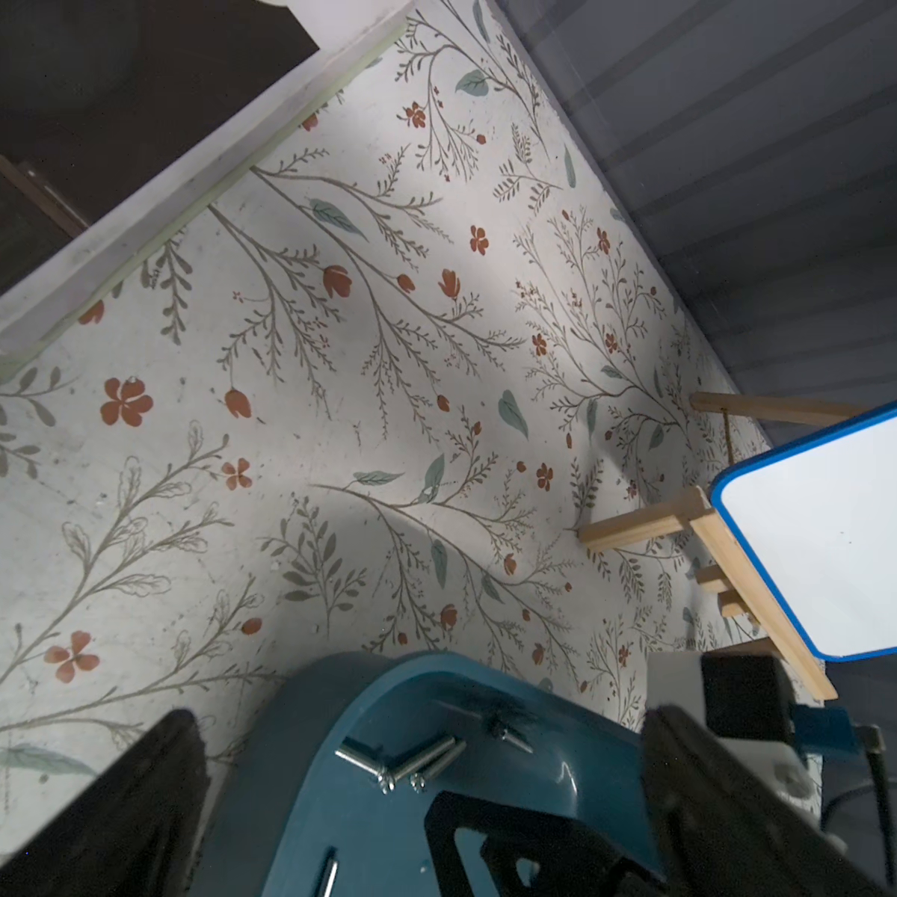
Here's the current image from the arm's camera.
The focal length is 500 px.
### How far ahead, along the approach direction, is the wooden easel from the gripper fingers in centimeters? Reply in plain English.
Moving straight along its axis, the tool tip reaches the level of the wooden easel after 16.5 cm.

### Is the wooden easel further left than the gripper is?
no

